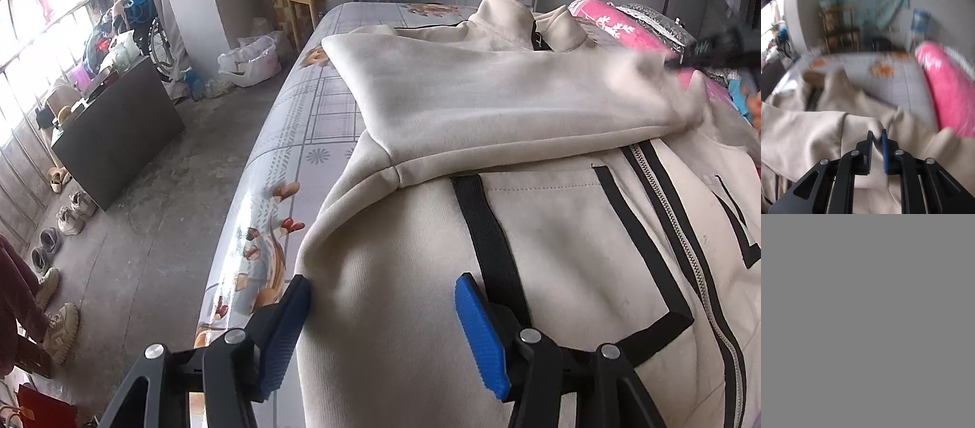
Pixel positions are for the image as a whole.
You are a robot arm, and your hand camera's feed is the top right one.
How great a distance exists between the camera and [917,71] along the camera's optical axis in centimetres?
28.6

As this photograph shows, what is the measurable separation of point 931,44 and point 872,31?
52.46 inches

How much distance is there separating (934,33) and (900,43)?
2.159ft

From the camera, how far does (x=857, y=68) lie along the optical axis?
1.021ft

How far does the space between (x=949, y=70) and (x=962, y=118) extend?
0.614ft

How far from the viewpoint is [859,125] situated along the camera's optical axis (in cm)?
15.3

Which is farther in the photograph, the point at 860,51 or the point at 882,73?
the point at 860,51

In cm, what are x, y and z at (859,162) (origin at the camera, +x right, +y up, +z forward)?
(-0.7, -4.2, 6.9)

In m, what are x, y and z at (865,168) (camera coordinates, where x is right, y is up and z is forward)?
(-0.003, -0.044, 0.063)

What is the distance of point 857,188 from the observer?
11.3cm

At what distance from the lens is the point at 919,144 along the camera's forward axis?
143 mm

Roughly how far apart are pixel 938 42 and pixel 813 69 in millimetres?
1927

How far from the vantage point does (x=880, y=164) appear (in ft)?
0.416

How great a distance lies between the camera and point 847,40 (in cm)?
143.3

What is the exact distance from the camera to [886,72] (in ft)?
0.961

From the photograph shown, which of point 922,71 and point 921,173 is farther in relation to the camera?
point 922,71

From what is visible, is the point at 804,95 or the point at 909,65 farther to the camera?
the point at 909,65
